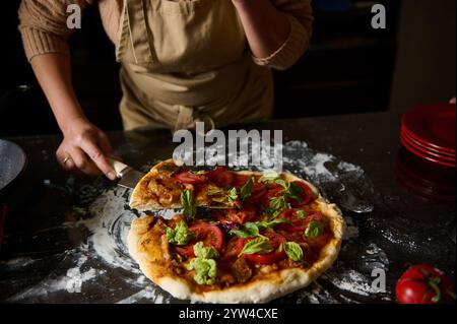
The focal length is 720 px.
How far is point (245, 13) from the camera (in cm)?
114.4
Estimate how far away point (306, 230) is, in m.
1.063
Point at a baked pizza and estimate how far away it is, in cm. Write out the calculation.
Position in the image: (234, 234)
Endpoints: (130, 230), (341, 238)
Apparent size = √((341 - 130)² + (238 - 230)²) = 211 px
True size ≈ 31.0 cm
Distance from the camera = focal length · true size / apparent size = 720 · 31.0 / 211 = 105.8 cm
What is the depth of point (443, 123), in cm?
126.1
